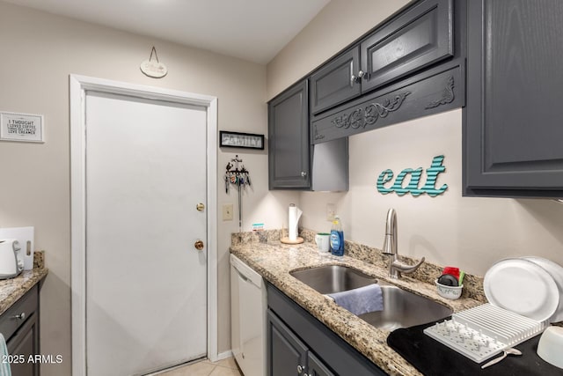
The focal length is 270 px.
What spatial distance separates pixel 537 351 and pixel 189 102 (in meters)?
2.21

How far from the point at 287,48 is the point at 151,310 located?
7.07 ft

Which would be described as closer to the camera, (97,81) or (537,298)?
(537,298)

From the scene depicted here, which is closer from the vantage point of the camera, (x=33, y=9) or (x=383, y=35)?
(x=383, y=35)

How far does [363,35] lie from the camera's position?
127 centimetres

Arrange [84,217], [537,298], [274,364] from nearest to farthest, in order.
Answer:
[537,298], [274,364], [84,217]

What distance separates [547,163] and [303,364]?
1115mm

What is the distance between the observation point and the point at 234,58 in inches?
86.4

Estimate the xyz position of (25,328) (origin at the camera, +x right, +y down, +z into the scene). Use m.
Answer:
(-1.34, 0.73, 1.40)

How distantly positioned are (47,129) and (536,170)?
7.56 ft

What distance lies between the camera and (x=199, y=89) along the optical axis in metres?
2.05

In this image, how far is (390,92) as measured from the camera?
113cm

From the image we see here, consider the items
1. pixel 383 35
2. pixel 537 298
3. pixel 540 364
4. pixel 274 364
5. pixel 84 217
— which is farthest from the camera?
pixel 84 217

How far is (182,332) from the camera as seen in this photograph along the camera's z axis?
205cm

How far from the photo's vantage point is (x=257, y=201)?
2250 mm

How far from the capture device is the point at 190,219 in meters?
2.06

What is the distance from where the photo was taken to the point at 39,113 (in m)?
1.61

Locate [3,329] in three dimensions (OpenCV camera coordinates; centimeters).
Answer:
(-120, 61, 116)

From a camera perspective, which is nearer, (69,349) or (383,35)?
(383,35)

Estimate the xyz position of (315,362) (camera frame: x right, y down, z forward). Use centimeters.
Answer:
(14, 70, 108)

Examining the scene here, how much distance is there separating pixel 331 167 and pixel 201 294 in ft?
4.59

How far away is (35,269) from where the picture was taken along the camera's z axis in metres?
1.61

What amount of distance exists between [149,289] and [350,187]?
5.28 ft
